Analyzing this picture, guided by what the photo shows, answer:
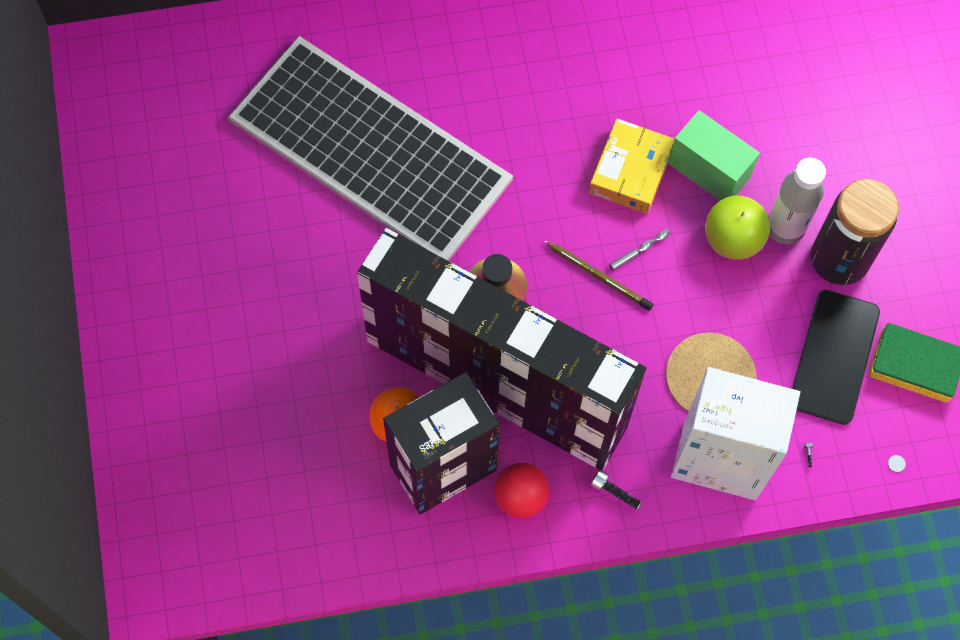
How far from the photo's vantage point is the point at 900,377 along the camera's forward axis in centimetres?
175.7

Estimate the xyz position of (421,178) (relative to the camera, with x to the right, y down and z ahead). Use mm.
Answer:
(-65, -156, 1843)

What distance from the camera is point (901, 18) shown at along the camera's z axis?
6.360 ft

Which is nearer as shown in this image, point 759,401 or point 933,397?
point 759,401

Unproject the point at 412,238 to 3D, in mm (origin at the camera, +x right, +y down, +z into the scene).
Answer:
(-74, -89, 1819)

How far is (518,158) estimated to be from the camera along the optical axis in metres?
1.870

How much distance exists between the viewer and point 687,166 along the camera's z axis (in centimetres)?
184.3

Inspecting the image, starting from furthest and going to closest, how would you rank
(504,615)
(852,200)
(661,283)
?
(504,615), (661,283), (852,200)

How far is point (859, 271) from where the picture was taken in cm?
178.2

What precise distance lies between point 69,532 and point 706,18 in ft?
3.045

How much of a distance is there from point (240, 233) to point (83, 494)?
0.345 metres

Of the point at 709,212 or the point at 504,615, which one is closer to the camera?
the point at 709,212

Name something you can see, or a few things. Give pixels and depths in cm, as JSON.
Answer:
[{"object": "keyboard", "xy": [370, 149], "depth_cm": 185.3}, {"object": "block", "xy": [713, 157], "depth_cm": 180.2}]

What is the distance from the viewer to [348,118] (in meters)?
1.866

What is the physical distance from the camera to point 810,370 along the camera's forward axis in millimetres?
1776

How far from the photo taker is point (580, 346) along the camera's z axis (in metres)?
1.580

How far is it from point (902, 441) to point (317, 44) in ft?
2.590

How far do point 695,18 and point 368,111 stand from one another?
39.8cm
